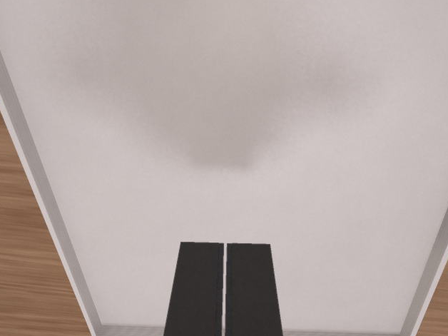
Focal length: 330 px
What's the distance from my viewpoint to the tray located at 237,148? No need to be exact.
15 cm

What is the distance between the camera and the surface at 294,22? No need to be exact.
12 cm

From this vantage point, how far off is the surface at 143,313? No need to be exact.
21 cm

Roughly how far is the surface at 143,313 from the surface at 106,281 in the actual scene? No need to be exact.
3 cm

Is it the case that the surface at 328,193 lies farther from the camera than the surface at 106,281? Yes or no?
no

